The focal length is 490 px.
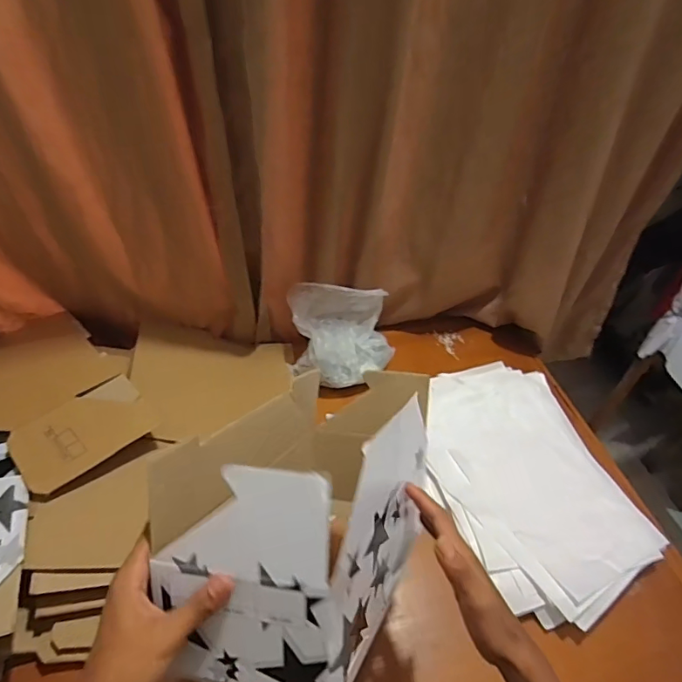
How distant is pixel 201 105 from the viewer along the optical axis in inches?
25.63

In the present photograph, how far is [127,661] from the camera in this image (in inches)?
13.16

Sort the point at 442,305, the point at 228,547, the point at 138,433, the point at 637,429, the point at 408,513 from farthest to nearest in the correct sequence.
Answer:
the point at 637,429 > the point at 442,305 > the point at 138,433 > the point at 408,513 > the point at 228,547

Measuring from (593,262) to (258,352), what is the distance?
0.718 meters

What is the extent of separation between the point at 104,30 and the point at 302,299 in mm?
514

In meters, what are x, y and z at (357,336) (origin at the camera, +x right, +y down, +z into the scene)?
(0.033, -0.010, 0.986)

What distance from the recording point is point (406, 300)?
103.0cm

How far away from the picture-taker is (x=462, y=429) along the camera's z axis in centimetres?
91.4

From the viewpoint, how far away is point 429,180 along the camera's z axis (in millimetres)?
840

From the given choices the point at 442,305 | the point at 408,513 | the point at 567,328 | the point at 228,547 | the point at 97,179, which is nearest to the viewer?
the point at 228,547

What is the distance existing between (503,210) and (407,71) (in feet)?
1.072

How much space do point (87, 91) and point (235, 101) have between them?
0.607ft

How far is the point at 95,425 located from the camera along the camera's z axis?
0.754 m

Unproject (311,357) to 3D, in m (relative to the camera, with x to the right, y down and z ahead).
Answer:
(-0.056, 0.031, 0.933)

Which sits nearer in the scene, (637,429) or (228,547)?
(228,547)

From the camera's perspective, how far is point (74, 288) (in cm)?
89.7

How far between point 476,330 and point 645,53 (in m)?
0.585

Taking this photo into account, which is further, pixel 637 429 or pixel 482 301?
pixel 637 429

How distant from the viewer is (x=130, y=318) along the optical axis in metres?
0.958

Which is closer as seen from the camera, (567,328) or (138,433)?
(138,433)

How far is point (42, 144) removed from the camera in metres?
0.642

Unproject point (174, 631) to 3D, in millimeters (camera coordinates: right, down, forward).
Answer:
(-119, 208, 351)

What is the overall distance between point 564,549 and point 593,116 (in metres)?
0.657
